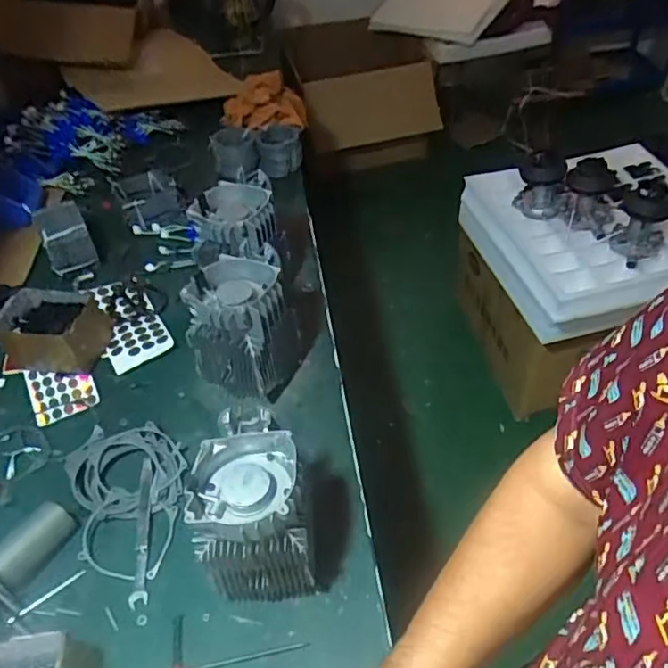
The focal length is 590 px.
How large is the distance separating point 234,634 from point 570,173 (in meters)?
1.330

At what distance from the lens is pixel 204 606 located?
0.726m

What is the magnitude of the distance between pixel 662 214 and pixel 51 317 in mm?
1246

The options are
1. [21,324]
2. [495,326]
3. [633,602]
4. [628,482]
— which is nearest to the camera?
[633,602]

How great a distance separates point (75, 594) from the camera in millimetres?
741

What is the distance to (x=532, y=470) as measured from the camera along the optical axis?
1.321ft

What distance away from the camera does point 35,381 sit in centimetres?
100.8

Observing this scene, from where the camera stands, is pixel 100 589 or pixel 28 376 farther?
pixel 28 376

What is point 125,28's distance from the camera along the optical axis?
1.567m

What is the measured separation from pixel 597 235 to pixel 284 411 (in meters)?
0.940

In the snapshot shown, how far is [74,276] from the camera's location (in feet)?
3.814

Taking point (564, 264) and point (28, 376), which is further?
point (564, 264)

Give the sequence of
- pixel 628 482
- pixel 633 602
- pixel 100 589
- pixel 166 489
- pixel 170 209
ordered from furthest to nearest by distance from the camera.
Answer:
pixel 170 209 > pixel 166 489 > pixel 100 589 > pixel 628 482 > pixel 633 602

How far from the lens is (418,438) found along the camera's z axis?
1850 millimetres

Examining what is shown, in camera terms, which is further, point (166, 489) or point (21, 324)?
point (21, 324)

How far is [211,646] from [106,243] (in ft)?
2.636

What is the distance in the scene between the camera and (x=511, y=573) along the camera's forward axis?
385 millimetres

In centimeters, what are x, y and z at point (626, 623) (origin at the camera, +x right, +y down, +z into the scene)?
(12.0, 11.9, 22.5)

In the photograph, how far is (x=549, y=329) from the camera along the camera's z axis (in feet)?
4.425

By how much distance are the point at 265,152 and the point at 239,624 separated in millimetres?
1023

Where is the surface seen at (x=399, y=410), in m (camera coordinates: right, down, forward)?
(0.219, 0.252, 1.888)

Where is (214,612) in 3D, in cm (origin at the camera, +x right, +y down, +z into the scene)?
(-14.8, 34.7, 72.2)

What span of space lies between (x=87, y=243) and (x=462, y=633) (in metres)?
1.005
